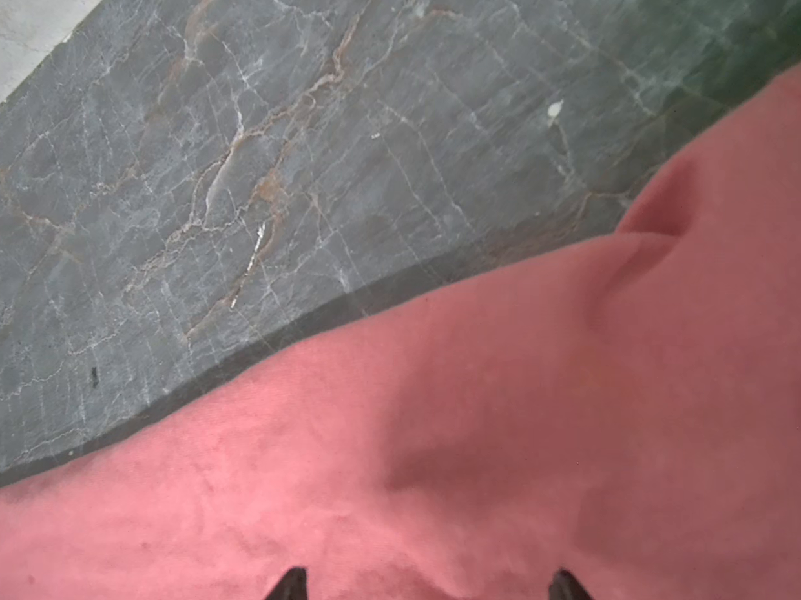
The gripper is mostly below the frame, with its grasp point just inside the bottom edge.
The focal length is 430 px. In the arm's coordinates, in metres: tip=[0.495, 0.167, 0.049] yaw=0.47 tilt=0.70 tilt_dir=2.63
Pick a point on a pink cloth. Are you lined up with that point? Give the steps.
Pink cloth: pixel (747, 409)
Going straight down, the gripper lands at: (462, 551)
Offset right in the picture ~ 0.065 m
Offset up in the picture ~ 0.035 m
Picture right, in the arm's axes = (cos(yaw), sin(yaw)) = (cos(0.47), sin(0.47)) = (0.892, 0.453)
Picture up, in the arm's axes = (-sin(yaw), cos(yaw)) = (-0.453, 0.892)
Move = offset right * picture right + offset up * picture up = 0.065 * (0.892, 0.453) + 0.035 * (-0.453, 0.892) = (0.042, 0.061) m
Target = tip + move = (0.495, 0.167) + (0.042, 0.061) = (0.537, 0.228) m
Length of the move = sqrt(0.042**2 + 0.061**2) = 0.074 m
Lined up (within 0.02 m)? 0.074 >= 0.02, so no
